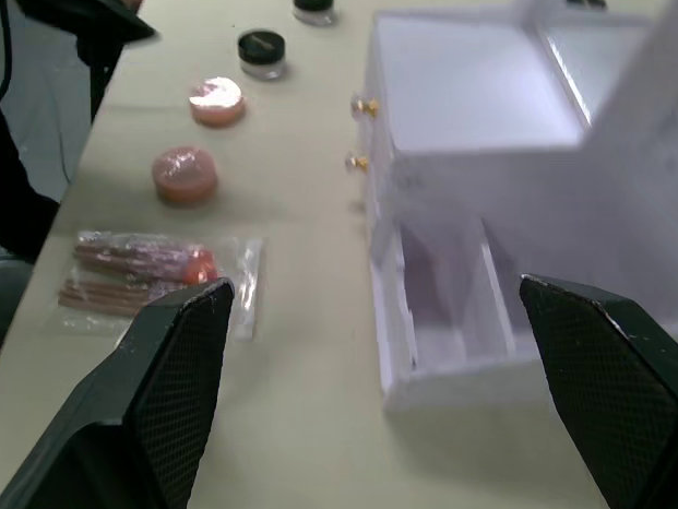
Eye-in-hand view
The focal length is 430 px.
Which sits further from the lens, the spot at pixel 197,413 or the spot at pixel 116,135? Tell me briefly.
The farther one is the spot at pixel 116,135.
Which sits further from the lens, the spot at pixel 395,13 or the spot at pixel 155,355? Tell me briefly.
The farther one is the spot at pixel 395,13.
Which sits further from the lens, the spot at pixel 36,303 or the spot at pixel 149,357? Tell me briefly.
The farther one is the spot at pixel 36,303.
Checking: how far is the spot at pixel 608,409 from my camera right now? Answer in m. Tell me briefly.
I'd say 0.070 m.
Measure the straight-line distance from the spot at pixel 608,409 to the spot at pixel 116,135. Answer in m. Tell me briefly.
0.457 m or so.
